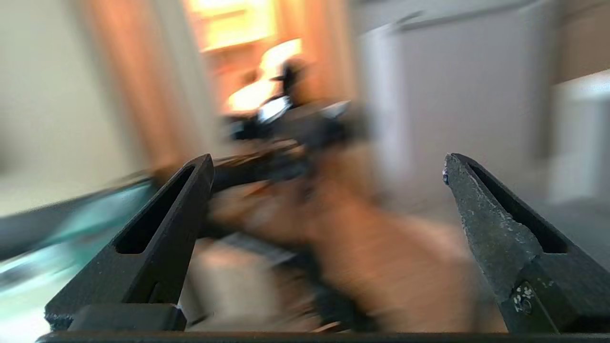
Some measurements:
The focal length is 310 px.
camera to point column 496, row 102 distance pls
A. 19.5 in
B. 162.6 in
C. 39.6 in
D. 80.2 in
D. 80.2 in
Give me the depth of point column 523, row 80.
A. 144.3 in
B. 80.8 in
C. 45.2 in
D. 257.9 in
B. 80.8 in
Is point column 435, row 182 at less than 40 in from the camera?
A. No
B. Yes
A. No
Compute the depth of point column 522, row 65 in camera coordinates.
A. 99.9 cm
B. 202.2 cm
B. 202.2 cm
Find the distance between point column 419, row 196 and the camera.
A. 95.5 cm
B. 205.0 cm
B. 205.0 cm
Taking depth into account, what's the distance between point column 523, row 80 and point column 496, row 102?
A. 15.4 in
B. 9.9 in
B. 9.9 in
